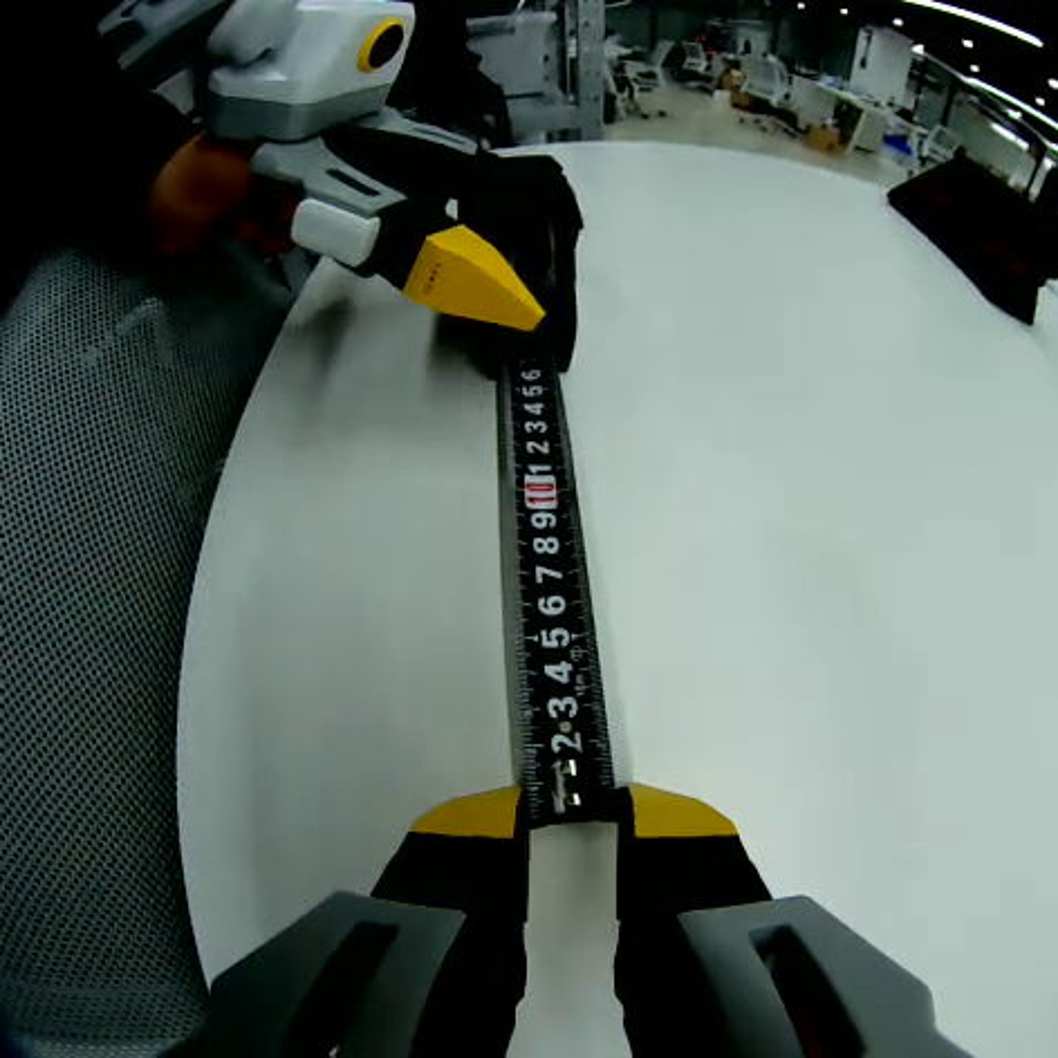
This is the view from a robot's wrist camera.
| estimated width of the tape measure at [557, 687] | 2.5 centimetres |
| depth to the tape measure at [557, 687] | 11.9 centimetres |
